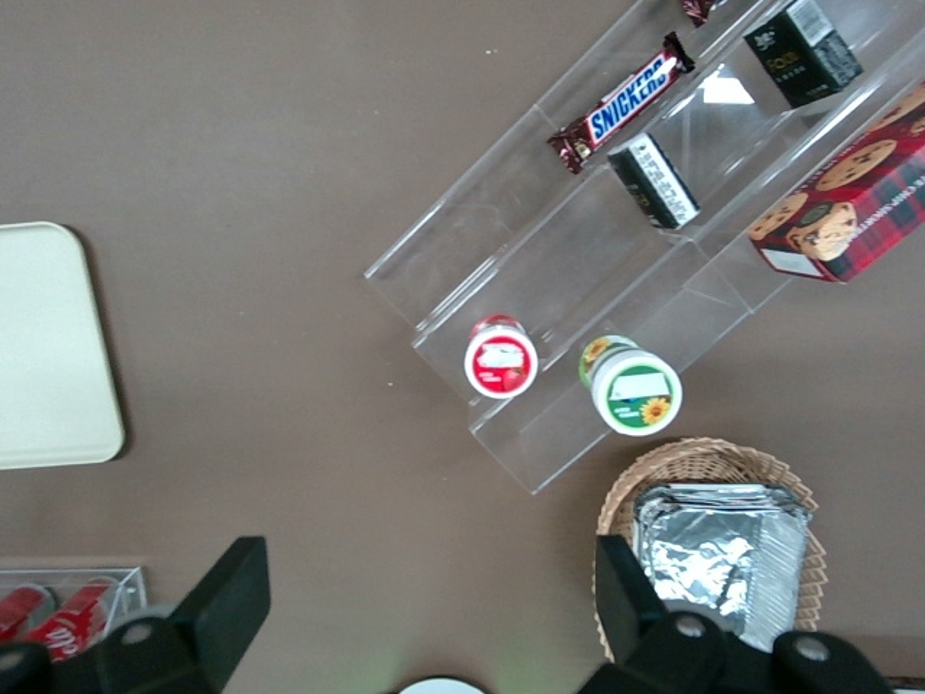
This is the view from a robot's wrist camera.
> Which way is the small black box near 798,46 from the hand, and how far along each of the hand's axes?
Right: 24.7 centimetres; up: 23.8 centimetres; forward: 27.8 centimetres
> What's the sideways correction so the jaws line up with the cookie box near 859,206?
Right: 24.4 centimetres
> How far is the cookie box near 859,206 from where the picture was taken?
Approx. 33.2 centimetres
